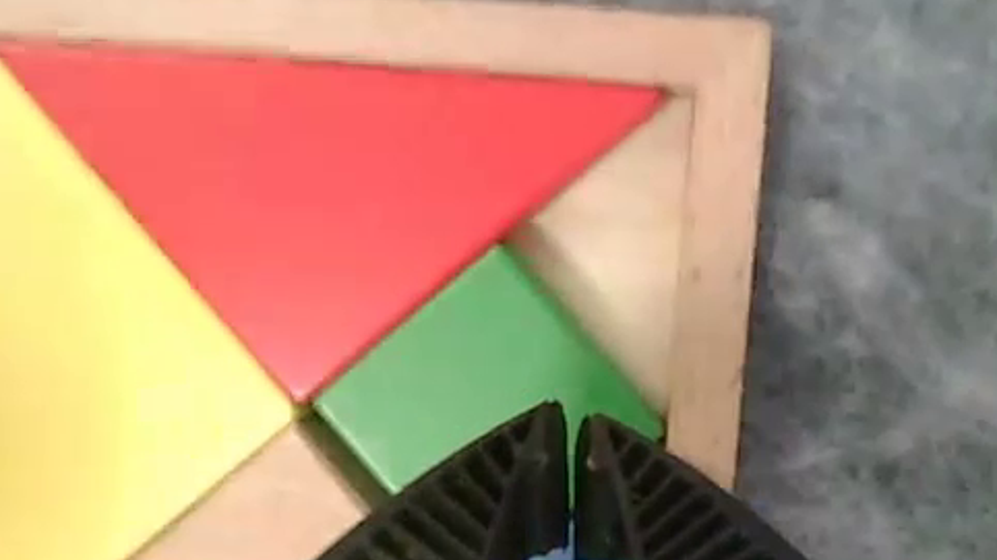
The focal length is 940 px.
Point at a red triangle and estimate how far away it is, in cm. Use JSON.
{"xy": [311, 187], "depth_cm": 13.7}
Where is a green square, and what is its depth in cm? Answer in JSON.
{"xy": [489, 368], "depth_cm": 13.7}
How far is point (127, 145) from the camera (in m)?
0.139
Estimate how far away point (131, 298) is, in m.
0.140
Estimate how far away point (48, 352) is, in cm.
14.2
